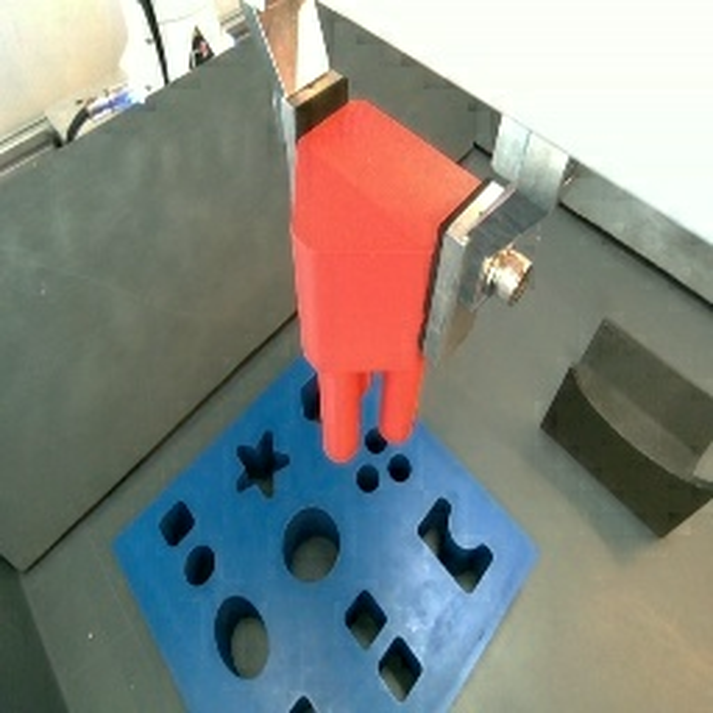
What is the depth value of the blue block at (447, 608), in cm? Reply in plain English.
In this image, the depth of the blue block at (447, 608) is roughly 30.4 cm.
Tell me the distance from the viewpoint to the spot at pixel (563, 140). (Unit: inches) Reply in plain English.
The range from the camera to the spot at pixel (563, 140) is 2.8 in.
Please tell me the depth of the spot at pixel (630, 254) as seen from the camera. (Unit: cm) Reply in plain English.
Measured from the camera, the spot at pixel (630, 254) is 52.9 cm away.
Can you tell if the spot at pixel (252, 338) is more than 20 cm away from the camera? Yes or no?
Yes
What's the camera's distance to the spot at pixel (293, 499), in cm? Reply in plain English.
Measured from the camera, the spot at pixel (293, 499) is 34.2 cm away.
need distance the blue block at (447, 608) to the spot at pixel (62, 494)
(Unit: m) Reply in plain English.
Taking depth into account, the blue block at (447, 608) and the spot at pixel (62, 494) are 0.324 m apart.
